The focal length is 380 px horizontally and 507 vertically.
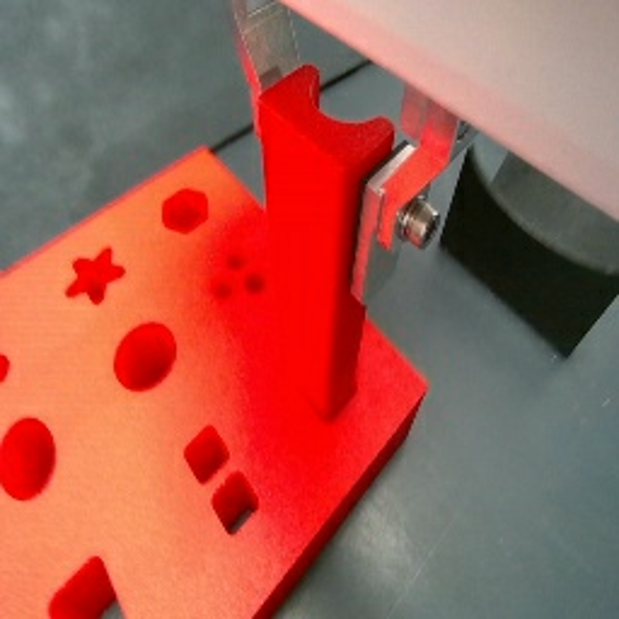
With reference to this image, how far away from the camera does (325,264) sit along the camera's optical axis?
138mm

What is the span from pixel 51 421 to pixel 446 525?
22.7 centimetres

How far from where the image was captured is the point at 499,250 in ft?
0.928

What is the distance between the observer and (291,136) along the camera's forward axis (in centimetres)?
11.9

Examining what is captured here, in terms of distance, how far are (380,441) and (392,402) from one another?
0.75 inches

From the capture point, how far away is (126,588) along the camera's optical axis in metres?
0.165

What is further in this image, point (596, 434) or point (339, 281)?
point (596, 434)

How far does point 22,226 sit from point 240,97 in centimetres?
22.1

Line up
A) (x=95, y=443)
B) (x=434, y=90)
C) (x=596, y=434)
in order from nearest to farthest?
(x=434, y=90), (x=95, y=443), (x=596, y=434)

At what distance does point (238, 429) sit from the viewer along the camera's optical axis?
0.200m

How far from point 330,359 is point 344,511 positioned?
81mm

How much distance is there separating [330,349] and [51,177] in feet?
0.970

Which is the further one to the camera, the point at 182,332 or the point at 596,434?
the point at 596,434

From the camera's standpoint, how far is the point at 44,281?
24.8 centimetres

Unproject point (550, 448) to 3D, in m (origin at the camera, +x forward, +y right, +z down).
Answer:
(0.245, 0.162, 0.067)

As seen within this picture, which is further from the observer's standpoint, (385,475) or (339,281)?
(385,475)

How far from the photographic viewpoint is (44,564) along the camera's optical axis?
17.0cm

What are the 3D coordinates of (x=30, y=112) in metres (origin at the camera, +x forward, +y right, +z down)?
(0.313, -0.227, -0.125)

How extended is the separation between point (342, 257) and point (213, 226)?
0.163 meters

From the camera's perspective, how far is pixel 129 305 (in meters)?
0.238

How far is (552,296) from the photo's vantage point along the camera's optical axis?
0.865 ft

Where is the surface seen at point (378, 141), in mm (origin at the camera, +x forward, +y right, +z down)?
(107, 22, -36)

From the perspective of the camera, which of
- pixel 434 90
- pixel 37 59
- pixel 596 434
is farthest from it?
pixel 37 59
